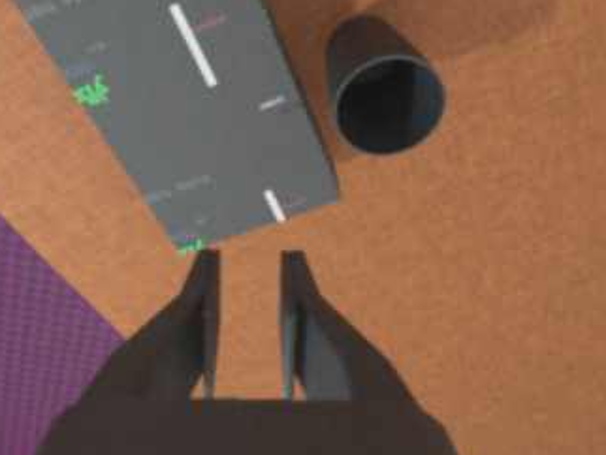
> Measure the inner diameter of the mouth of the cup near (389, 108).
6.2 cm
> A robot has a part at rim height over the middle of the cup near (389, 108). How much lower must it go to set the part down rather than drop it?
8.3 cm
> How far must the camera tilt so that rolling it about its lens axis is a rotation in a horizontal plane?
40°
